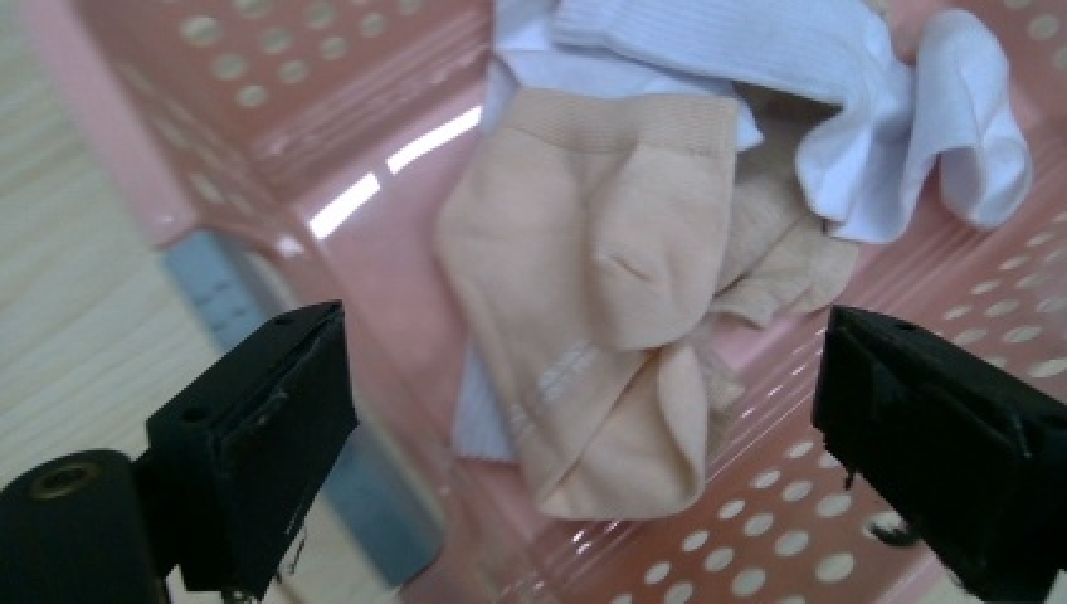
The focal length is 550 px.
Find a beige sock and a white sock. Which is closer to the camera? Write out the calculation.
Beige sock: pixel (610, 408), depth ~ 16.1 cm
White sock: pixel (534, 64), depth ~ 18.5 cm
Comparison: 16.1 < 18.5
Closer: beige sock
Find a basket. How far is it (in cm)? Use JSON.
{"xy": [275, 114], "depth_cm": 18.1}
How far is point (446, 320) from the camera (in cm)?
18.8
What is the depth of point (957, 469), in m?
0.066
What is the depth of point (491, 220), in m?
0.171
